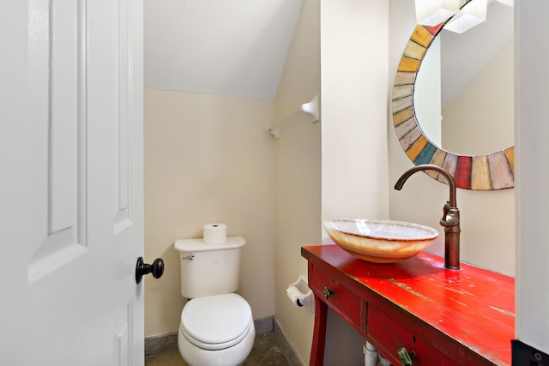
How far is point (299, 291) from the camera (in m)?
1.272
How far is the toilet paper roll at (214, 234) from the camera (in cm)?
161.6
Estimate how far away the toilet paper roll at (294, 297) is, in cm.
126.0
